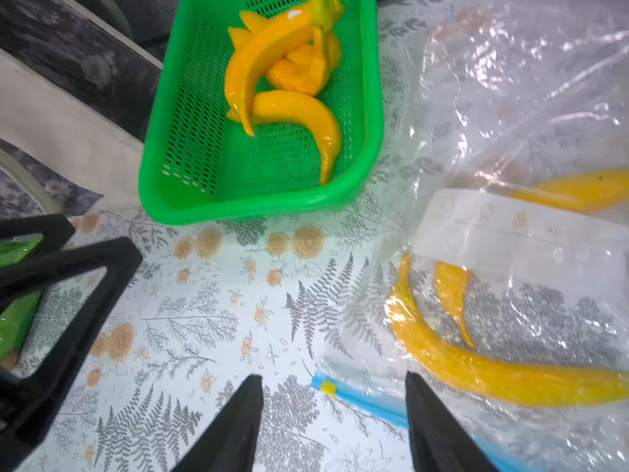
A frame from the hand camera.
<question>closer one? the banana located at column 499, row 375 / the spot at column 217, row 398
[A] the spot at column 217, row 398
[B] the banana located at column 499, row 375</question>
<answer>[B] the banana located at column 499, row 375</answer>
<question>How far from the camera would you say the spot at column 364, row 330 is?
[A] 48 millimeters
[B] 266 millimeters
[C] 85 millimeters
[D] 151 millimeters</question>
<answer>[B] 266 millimeters</answer>
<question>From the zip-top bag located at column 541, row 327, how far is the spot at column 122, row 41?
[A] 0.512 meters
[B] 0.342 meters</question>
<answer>[A] 0.512 meters</answer>
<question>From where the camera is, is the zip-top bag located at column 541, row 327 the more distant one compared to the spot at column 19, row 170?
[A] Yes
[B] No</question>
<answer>[B] No</answer>
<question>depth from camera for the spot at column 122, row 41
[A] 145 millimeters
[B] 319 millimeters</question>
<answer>[B] 319 millimeters</answer>
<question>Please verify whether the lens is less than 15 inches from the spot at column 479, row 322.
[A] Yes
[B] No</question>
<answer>[A] Yes</answer>
